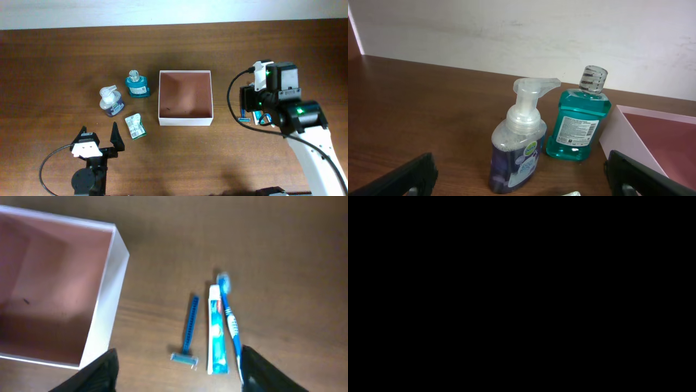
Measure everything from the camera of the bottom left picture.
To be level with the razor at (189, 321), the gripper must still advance 7.4 in.
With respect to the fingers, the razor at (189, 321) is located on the right.
